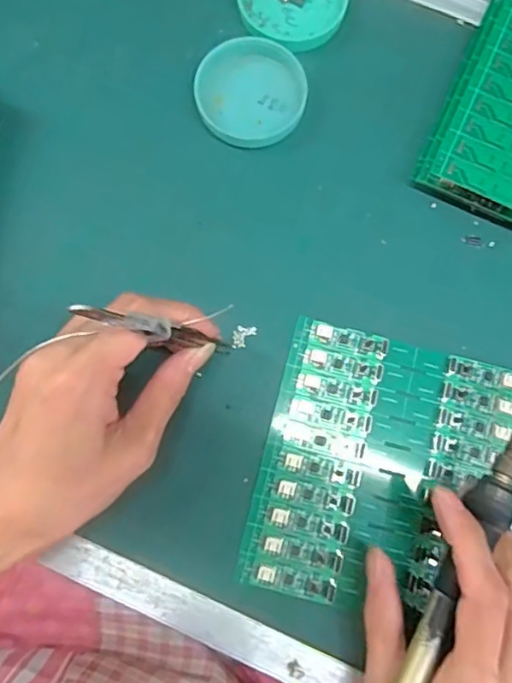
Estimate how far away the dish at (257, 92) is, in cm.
34.9
